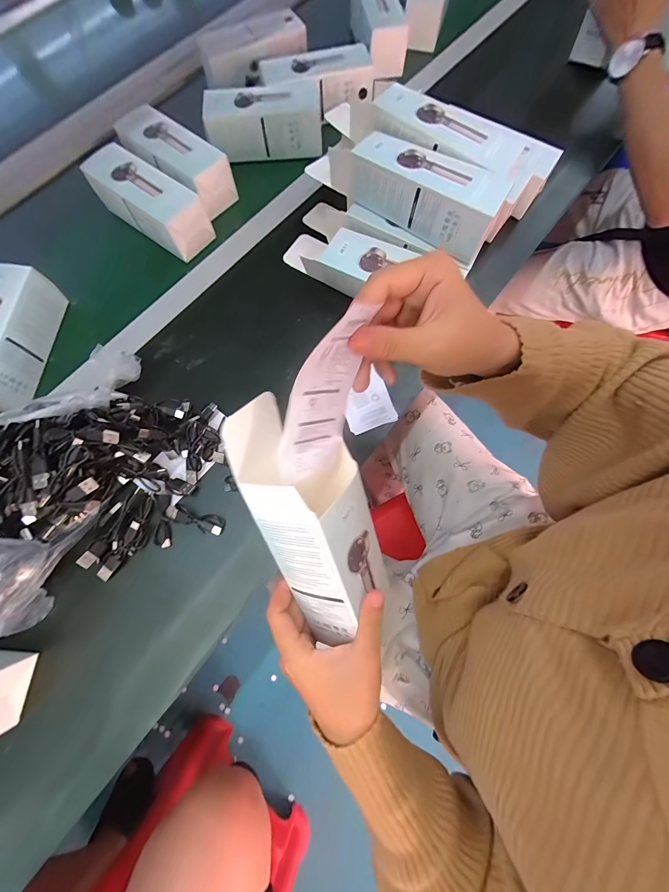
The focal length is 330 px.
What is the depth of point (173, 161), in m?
0.424
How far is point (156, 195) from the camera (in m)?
0.413
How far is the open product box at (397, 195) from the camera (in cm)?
37.5
